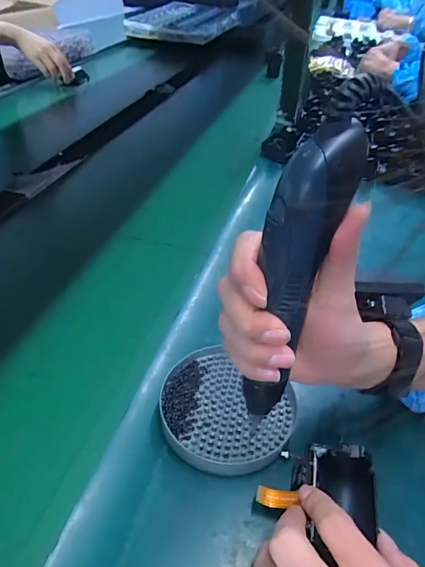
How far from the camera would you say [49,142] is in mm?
1078

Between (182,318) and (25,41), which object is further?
(25,41)

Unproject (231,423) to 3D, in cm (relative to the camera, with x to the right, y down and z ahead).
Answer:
(1.6, 11.6, 33.4)

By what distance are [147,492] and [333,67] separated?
1.214 meters

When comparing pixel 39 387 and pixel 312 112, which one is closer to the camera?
pixel 39 387

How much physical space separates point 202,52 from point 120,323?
1.269 metres

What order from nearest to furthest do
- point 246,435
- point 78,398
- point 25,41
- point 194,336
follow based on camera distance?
point 246,435
point 78,398
point 194,336
point 25,41

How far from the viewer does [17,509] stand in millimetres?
288

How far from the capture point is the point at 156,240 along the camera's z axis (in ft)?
1.866

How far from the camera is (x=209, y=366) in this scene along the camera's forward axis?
14.82 inches

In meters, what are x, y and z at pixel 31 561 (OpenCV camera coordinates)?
(-0.116, 0.178, 0.260)

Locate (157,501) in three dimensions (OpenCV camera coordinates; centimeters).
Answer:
(-3.9, 15.8, 29.2)

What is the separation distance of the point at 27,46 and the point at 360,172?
1084 mm

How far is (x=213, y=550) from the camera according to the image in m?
0.270

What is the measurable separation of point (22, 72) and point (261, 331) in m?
1.118

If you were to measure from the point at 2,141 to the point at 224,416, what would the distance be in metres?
0.884

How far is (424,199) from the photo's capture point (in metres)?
0.631

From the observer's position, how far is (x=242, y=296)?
24.1cm

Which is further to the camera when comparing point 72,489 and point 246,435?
point 246,435

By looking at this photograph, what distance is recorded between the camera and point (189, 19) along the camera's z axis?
5.035ft

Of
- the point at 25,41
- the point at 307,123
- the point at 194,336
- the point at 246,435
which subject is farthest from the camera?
the point at 25,41

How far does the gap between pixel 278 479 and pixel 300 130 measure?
648 millimetres

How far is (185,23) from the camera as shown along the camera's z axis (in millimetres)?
1515
